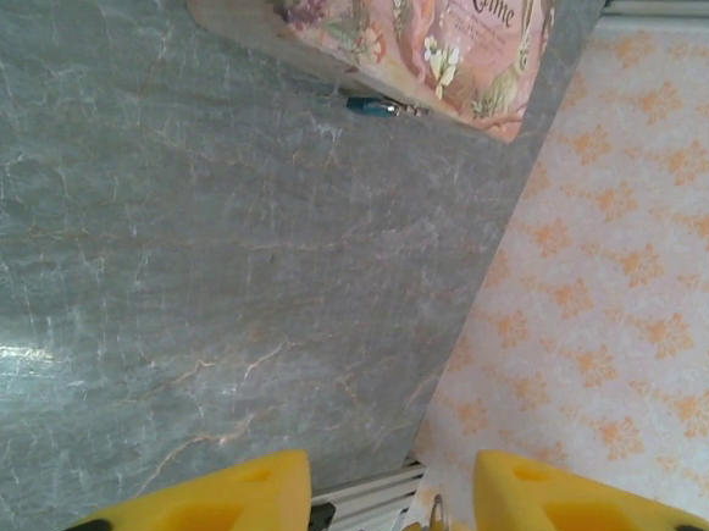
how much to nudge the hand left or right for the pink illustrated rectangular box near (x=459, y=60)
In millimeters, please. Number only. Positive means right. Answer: +42
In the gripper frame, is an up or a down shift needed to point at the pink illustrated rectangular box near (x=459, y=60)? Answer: up
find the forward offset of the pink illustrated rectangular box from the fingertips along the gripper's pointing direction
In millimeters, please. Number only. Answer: 263
